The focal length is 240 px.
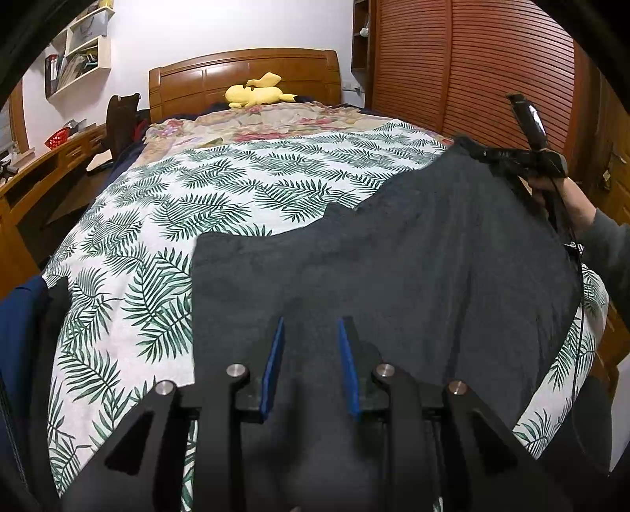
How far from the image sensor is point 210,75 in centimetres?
122.3

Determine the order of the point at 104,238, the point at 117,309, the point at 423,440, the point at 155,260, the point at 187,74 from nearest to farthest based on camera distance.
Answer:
the point at 423,440 < the point at 117,309 < the point at 155,260 < the point at 104,238 < the point at 187,74

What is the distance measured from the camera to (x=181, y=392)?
2.59 inches

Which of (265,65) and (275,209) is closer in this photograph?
(275,209)

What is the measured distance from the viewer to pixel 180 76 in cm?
114.7

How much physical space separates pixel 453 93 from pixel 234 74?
1428 millimetres

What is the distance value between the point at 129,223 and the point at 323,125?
99.7 centimetres

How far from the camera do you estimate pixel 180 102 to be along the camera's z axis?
1.247 metres

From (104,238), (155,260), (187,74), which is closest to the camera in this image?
(155,260)

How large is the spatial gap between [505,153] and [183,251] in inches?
19.16

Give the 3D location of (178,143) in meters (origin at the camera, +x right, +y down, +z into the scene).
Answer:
(-0.637, -0.565, 0.925)

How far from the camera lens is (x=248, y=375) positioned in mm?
74

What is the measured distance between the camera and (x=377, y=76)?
1294 millimetres

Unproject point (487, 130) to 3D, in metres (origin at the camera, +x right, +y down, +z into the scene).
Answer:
(0.766, -0.574, 0.733)

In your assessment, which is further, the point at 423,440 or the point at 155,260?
the point at 155,260

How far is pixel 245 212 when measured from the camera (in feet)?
1.317

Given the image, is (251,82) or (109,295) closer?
(109,295)

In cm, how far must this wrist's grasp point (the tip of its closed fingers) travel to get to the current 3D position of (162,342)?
18.5

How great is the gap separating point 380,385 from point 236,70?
1939 mm

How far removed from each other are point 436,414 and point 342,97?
2.270 meters

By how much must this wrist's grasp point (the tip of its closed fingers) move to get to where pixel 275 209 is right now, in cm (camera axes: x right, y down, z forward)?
(-6.5, -12.6, 28.0)

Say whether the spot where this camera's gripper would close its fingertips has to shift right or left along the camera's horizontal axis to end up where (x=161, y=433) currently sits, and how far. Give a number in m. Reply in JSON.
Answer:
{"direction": "left", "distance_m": 0.042}

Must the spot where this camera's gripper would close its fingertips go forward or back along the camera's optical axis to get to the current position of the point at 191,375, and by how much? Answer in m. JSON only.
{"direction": "forward", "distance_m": 0.056}

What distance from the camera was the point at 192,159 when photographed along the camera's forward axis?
0.659 metres

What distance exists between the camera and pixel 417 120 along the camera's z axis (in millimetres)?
1123

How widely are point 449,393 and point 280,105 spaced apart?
5.331 ft

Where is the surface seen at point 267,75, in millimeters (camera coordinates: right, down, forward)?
(-309, -1292, 1291)
